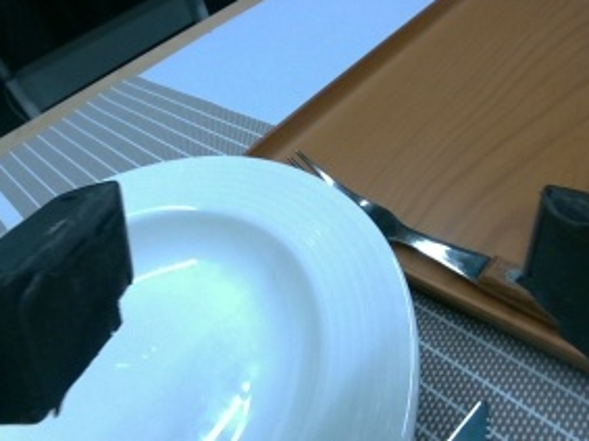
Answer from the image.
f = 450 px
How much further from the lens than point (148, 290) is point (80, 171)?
Point (80, 171) is farther by 11.5 cm.
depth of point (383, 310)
About 13.9 cm.
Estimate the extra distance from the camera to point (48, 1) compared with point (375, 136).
My estimate is 136.1 cm.
